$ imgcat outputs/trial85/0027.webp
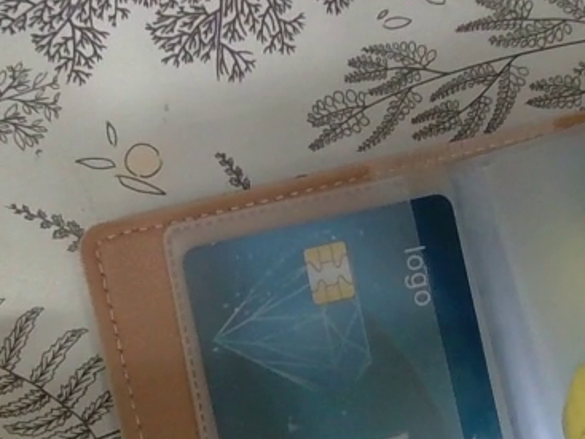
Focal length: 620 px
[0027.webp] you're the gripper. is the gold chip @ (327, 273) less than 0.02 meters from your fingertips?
No
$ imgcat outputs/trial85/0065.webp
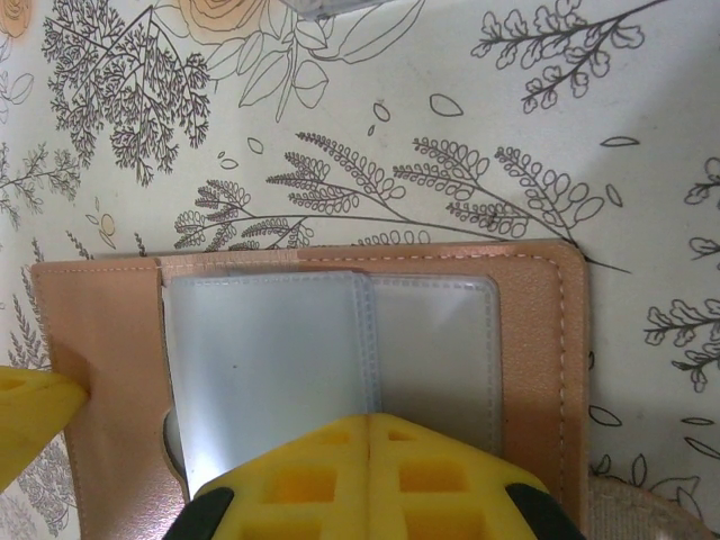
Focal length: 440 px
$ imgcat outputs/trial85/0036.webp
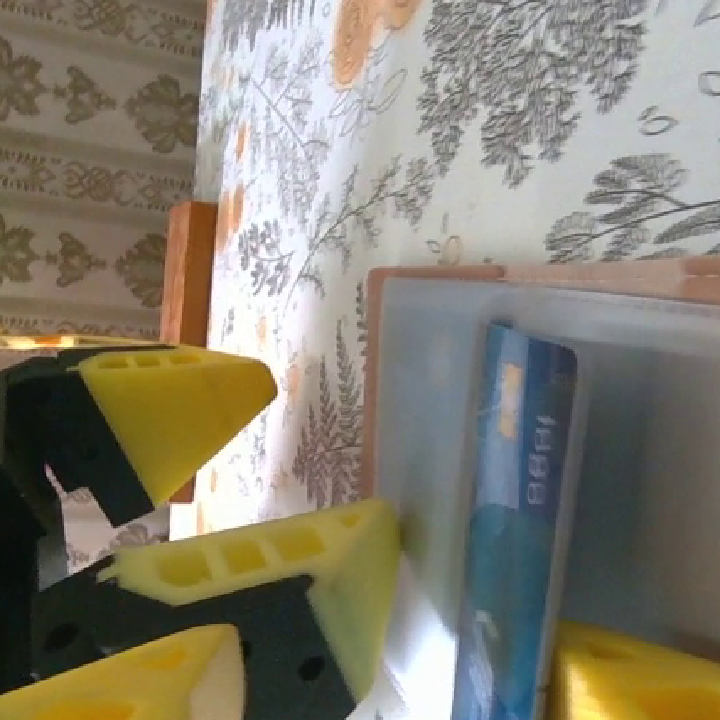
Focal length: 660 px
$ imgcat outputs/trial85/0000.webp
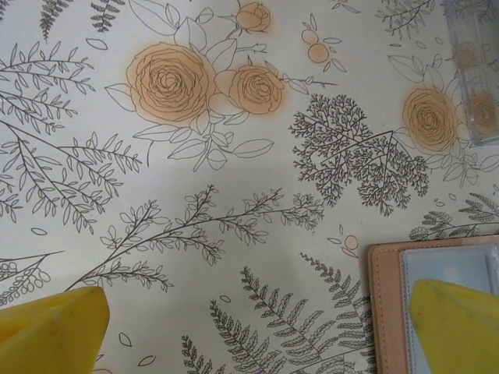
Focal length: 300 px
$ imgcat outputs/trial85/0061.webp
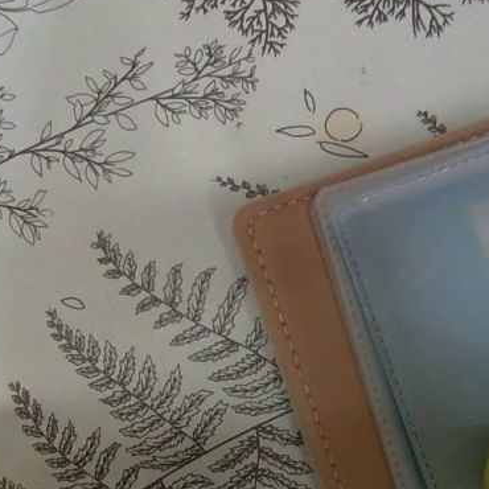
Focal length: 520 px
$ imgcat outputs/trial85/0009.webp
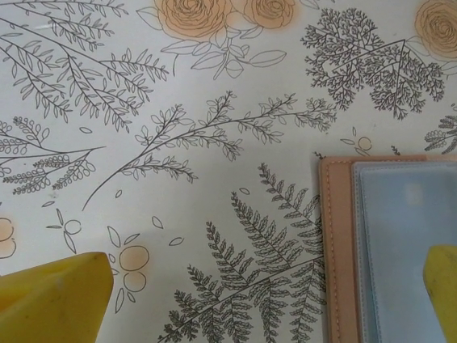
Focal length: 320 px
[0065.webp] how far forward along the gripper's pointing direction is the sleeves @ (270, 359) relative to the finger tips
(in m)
~0.012 meters
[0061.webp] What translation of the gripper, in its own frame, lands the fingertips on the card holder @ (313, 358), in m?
Right: 0.017 meters / up: 0.012 meters / forward: 0.017 meters
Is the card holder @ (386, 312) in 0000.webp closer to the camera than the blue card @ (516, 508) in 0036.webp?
No
